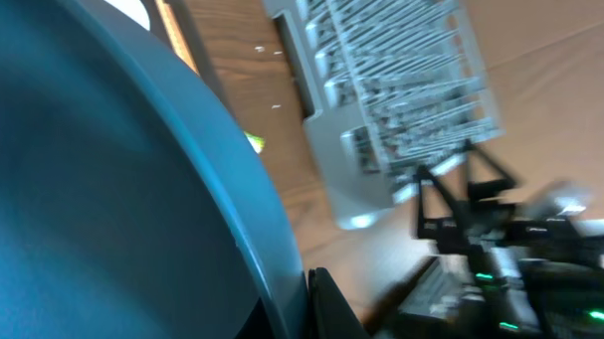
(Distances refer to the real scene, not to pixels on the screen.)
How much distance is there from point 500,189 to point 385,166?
0.441 feet

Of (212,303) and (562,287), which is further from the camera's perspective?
(562,287)

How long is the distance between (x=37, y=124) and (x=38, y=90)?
14 mm

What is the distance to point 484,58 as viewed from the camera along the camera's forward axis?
2.570 ft

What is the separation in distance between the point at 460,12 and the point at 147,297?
2.832 ft

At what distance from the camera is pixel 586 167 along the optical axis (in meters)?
0.71

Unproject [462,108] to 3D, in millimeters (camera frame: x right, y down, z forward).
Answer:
(372, -141, 747)

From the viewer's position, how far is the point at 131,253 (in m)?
0.13

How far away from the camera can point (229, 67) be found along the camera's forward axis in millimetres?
395

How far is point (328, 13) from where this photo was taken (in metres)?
0.40

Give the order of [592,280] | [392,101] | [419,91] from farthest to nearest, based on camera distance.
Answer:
[419,91] > [392,101] > [592,280]

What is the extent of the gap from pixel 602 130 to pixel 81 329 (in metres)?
0.92

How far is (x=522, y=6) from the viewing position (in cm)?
70.8

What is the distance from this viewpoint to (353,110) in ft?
1.34

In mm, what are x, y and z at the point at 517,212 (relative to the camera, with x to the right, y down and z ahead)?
(223, 44, 331)

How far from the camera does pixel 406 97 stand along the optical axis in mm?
632

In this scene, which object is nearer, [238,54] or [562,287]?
[562,287]

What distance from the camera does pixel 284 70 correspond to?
0.46 metres

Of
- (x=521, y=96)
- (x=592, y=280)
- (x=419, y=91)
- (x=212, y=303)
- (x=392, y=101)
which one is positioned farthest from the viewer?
(x=521, y=96)

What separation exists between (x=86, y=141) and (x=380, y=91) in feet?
1.75

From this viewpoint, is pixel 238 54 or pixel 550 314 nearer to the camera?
pixel 550 314

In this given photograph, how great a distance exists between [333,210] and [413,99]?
0.32 metres

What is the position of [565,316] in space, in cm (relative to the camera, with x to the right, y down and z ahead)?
(25.4, 14.2, 30.8)
